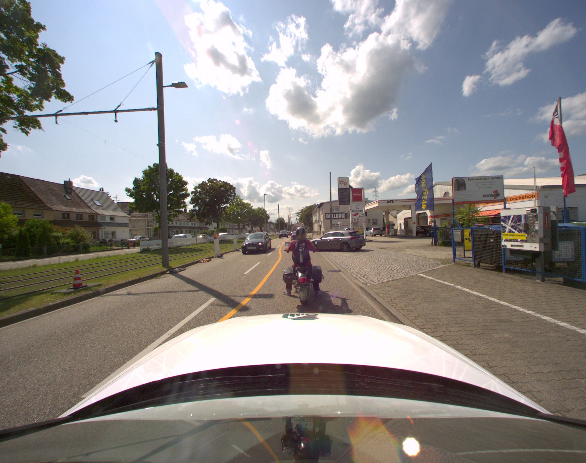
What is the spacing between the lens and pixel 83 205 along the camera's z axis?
118 ft

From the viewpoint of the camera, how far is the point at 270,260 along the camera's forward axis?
454 inches

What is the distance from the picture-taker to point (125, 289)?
6661 millimetres

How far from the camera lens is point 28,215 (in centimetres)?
2719

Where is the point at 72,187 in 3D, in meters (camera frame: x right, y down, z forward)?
(-37.78, -7.11, 36.94)

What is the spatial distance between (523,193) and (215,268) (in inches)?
1153

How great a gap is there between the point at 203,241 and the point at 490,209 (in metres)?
38.4

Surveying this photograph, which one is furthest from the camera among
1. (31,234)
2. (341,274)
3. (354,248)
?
(31,234)

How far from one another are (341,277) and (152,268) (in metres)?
8.44

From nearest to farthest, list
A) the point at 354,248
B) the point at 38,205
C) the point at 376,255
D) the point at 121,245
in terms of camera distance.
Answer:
the point at 376,255 < the point at 354,248 < the point at 38,205 < the point at 121,245

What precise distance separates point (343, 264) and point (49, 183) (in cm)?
4738

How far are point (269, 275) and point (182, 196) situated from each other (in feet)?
73.8

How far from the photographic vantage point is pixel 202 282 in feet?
22.9

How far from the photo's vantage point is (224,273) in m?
8.44

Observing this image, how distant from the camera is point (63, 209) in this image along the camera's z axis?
104 ft

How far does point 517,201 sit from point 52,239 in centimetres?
4597

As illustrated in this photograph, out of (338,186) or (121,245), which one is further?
(121,245)

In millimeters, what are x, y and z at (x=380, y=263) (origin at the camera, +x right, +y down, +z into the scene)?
(3424, 1359, 8968)

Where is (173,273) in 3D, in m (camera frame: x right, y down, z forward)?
(-5.17, 1.79, 9.15)

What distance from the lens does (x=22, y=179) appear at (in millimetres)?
30024

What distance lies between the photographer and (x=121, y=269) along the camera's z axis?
35.1 feet

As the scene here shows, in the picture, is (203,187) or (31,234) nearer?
(31,234)

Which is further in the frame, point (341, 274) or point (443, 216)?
point (443, 216)
